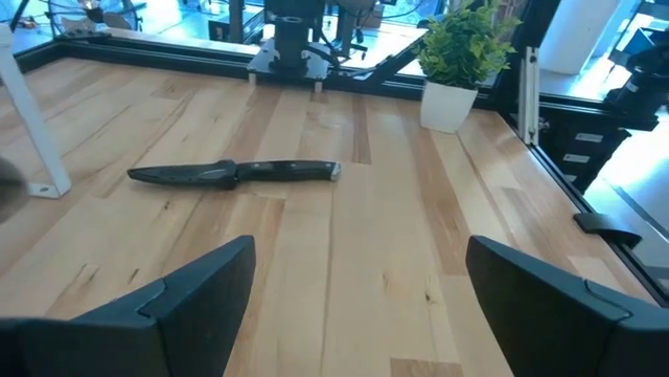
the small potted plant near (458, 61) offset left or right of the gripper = 14.0 centimeters to the right.
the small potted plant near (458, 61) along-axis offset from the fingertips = 35.3 centimeters.
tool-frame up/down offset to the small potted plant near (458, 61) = 6.5 centimeters up.
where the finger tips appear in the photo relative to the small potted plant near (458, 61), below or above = Below.
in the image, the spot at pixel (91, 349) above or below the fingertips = Below.
